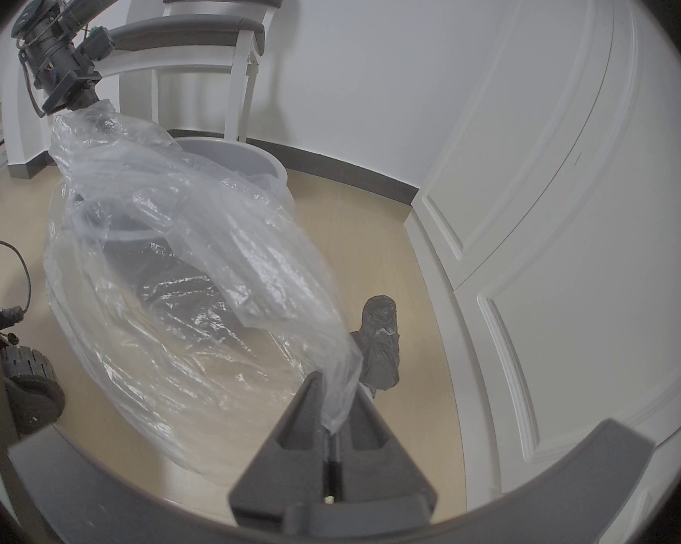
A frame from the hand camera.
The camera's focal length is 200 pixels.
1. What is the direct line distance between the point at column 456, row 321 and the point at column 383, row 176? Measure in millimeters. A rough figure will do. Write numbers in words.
Six hundred seventy-five millimetres
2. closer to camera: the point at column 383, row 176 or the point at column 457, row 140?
The point at column 457, row 140
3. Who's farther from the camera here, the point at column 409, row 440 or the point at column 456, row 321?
The point at column 456, row 321
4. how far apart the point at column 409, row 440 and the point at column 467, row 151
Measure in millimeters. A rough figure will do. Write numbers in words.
Six hundred fifty-three millimetres
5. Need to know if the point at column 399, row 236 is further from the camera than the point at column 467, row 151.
Yes
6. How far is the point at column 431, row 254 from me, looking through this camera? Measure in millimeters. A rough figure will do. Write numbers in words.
Five hundred fifty-two millimetres
